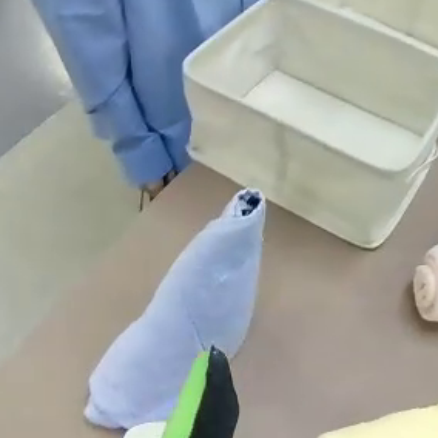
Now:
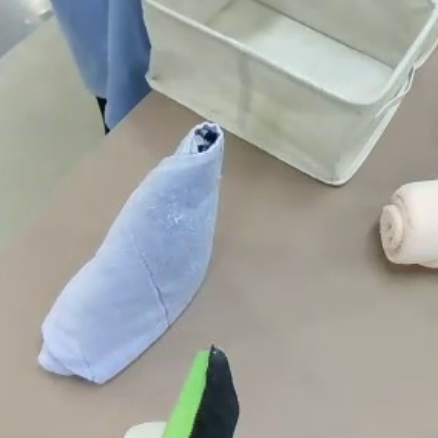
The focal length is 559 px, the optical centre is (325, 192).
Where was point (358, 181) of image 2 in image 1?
[391, 244]
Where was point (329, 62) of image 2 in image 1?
[360, 131]
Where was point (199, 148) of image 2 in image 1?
[243, 212]
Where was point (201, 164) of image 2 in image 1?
[244, 227]
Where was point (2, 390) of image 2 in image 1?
out of view
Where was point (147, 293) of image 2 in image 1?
[193, 349]
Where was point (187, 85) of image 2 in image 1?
[226, 155]
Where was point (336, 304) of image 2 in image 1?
[373, 361]
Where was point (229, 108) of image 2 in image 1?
[266, 177]
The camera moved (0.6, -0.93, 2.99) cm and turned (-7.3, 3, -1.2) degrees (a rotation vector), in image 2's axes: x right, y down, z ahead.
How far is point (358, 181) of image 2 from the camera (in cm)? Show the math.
Same point in image 1: (391, 244)
Lens distortion: small
Corrected for the turn = (391, 244) rotated by (7.3, -3, 1.2) degrees = (361, 174)
Shift in y = 174 - 181 = -7 px, too small to triangulate
Estimated depth ≈ 63.3 cm
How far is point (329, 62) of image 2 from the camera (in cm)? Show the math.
Same point in image 1: (360, 131)
Lens distortion: small
Corrected for the turn = (360, 131) rotated by (7.3, -3, 1.2) degrees = (333, 58)
Shift in x = 333 - 329 = 4 px, too small to triangulate
Estimated depth ≈ 71.3 cm
